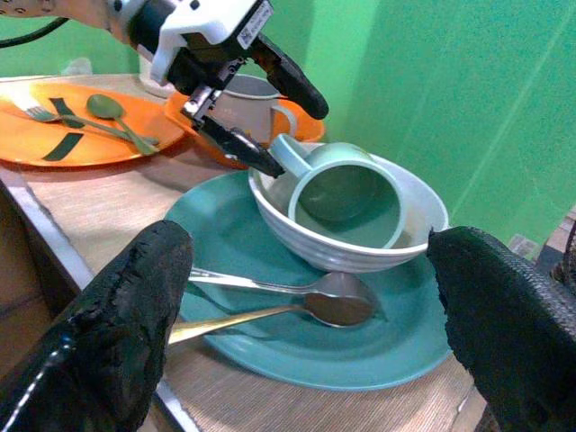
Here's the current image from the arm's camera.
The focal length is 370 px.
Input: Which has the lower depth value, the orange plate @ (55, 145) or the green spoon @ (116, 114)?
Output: The orange plate is nearer.
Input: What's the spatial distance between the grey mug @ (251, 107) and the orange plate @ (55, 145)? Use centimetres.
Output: Straight line: 21.5 cm.
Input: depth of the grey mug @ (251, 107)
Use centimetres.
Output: Roughly 39.3 cm.
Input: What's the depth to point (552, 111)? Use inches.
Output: About 12.5 in.
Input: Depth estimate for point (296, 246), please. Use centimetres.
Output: Roughly 25.2 cm.
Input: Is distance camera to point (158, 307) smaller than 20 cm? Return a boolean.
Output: True
